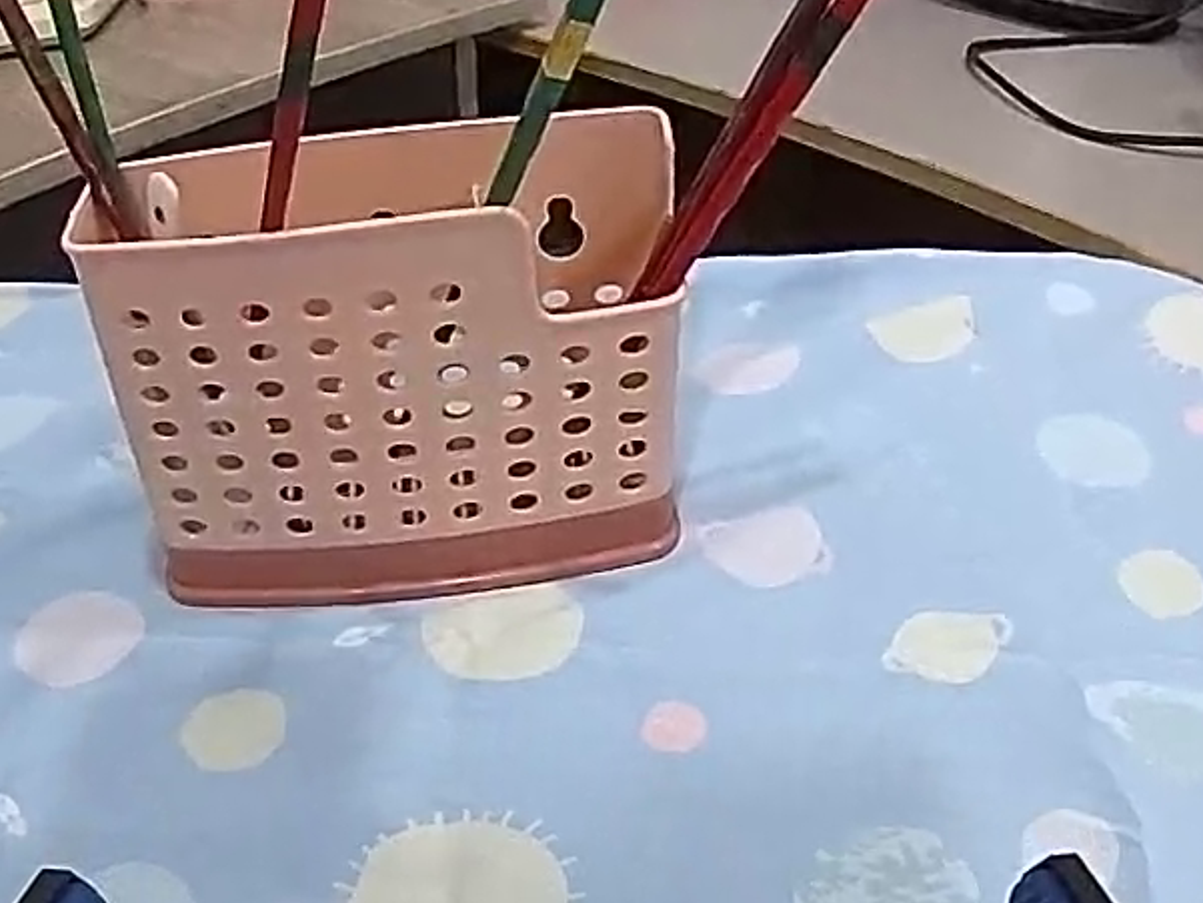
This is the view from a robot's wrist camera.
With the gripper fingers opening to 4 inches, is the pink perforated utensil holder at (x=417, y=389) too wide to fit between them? Yes
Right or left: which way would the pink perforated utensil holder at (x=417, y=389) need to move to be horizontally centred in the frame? Right
